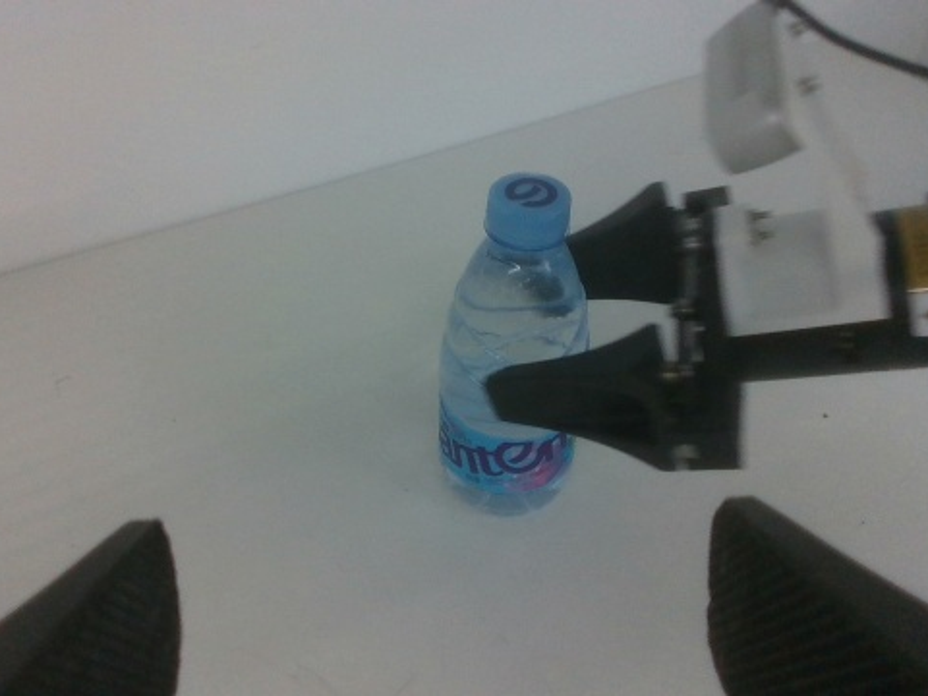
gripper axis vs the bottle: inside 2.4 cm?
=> No.
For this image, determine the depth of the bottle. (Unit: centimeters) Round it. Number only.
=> 34
